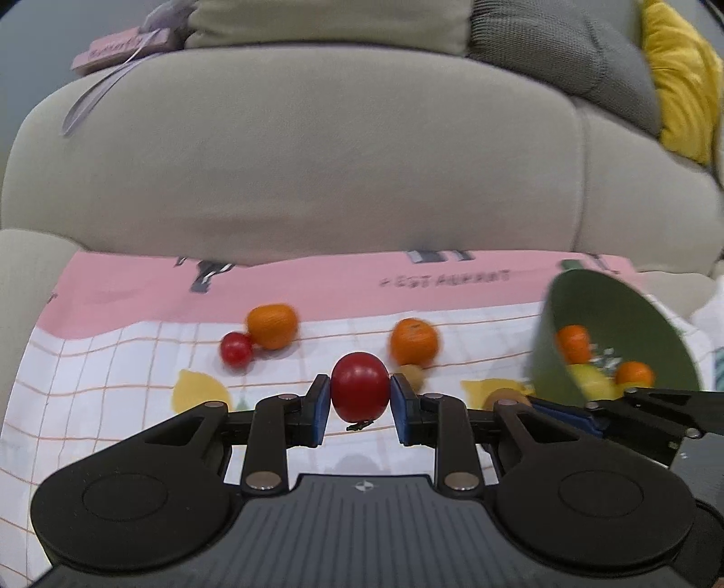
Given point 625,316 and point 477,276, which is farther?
point 477,276

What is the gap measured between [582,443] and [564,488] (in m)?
0.017

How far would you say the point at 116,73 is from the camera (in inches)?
11.44

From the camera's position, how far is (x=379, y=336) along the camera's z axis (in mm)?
305

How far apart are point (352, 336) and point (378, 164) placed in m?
0.214

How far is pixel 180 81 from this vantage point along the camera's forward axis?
12.14 inches

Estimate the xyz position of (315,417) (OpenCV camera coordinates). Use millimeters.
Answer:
(-15, 36, 102)

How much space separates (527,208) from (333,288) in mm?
309

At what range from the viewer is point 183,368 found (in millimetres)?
252

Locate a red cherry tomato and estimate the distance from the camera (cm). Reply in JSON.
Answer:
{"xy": [360, 386], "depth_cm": 13.6}

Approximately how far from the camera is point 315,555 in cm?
4.3

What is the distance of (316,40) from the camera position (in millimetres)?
348

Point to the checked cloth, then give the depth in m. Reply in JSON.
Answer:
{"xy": [136, 362], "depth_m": 0.246}

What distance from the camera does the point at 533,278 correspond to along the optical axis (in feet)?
1.300

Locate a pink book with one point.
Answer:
[122, 48]

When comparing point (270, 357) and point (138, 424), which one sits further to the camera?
point (270, 357)

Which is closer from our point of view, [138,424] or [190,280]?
[138,424]

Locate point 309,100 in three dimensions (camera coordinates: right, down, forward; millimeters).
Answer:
(-64, -238, 345)

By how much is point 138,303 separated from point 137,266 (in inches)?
3.04

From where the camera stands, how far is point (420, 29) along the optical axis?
14.01 inches
